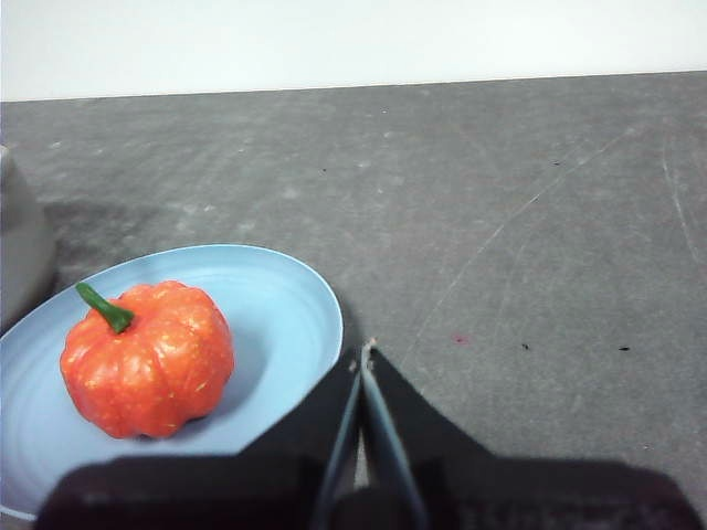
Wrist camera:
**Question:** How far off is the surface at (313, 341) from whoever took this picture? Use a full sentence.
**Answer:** The surface at (313, 341) appears at a camera distance of 29.7 centimetres.

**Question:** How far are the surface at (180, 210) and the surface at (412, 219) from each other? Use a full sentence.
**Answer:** The straight-line distance between the surface at (180, 210) and the surface at (412, 219) is 21.4 centimetres.

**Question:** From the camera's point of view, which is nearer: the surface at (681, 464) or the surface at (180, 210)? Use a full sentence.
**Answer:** Of the surface at (681, 464) and the surface at (180, 210), the lower depth value goes to the surface at (681, 464).

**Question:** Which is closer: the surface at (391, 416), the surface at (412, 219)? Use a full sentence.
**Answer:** Between the surface at (391, 416) and the surface at (412, 219), the lens is nearest to the surface at (391, 416).

